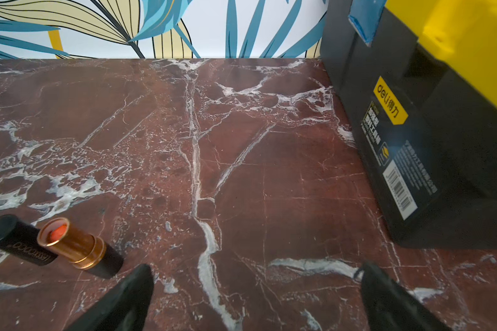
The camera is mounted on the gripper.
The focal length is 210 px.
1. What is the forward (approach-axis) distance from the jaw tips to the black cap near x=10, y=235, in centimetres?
4.2
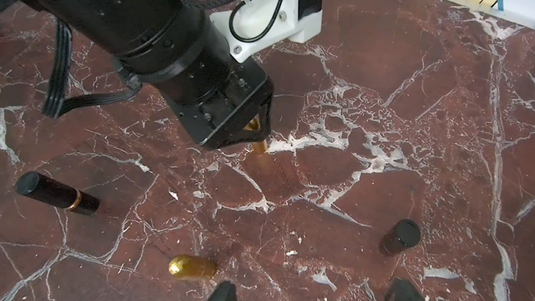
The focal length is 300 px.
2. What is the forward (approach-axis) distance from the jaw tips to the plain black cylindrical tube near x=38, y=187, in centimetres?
14.7
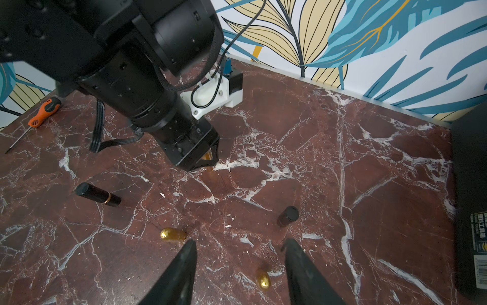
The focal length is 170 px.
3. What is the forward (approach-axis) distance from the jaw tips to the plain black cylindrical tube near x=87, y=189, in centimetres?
15.0
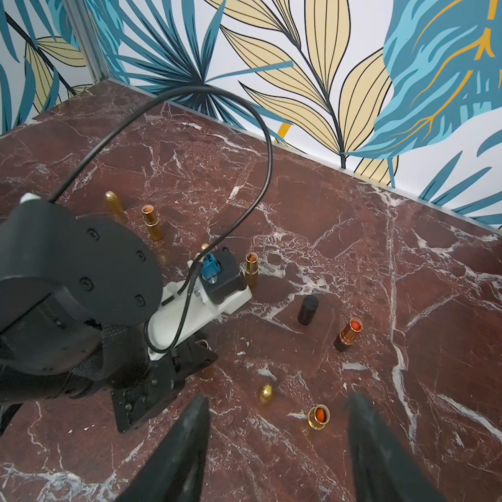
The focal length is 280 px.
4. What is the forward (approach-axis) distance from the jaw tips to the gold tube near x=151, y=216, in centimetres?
31.9
